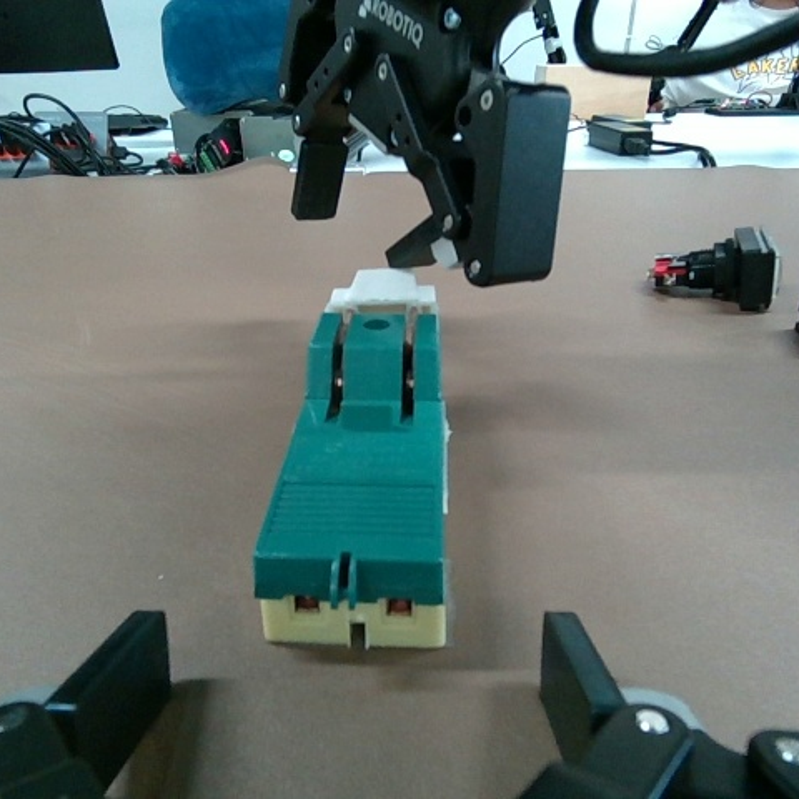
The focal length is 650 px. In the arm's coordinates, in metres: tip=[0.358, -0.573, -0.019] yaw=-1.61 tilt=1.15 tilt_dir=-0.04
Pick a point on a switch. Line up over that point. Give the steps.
Switch: pixel (358, 483)
Spot straight below the gripper: (354, 650)
Gap right in the picture: about 0.002 m
Gap up in the picture: about 0.021 m
Picture right, in the arm's axes = (cos(yaw), sin(yaw)) = (cos(-1.61), sin(-1.61)) = (-0.039, -0.999)
Picture up, in the arm's axes = (-sin(yaw), cos(yaw)) = (0.999, -0.039)
Move = gap right * picture right + gap up * picture up = 0.002 * (-0.039, -0.999) + 0.021 * (0.999, -0.039) = (0.021, -0.003) m
Goal = tip + move = (0.358, -0.573) + (0.021, -0.003) = (0.379, -0.576) m
Length of the move = sqrt(0.021^2 + (-0.003)^2) = 0.021 m
Lined up before moving (within 0.02 m)? 0.021 >= 0.02, so no
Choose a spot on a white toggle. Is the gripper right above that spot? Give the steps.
White toggle: pixel (385, 295)
Spot straight below the gripper: (354, 650)
Gap right in the picture: about 0.009 m
Gap up in the picture: about 0.107 m
Picture right, in the arm's axes = (cos(yaw), sin(yaw)) = (cos(-1.61), sin(-1.61)) = (-0.039, -0.999)
Picture up, in the arm's axes = (-sin(yaw), cos(yaw)) = (0.999, -0.039)
Move = gap right * picture right + gap up * picture up = 0.009 * (-0.039, -0.999) + 0.107 * (0.999, -0.039) = (0.107, -0.013) m
Goal = tip + move = (0.358, -0.573) + (0.107, -0.013) = (0.465, -0.586) m
Length of the move = sqrt(0.107^2 + (-0.013)^2) = 0.108 m
Lined up (within 0.02 m)? 0.108 >= 0.02, so no
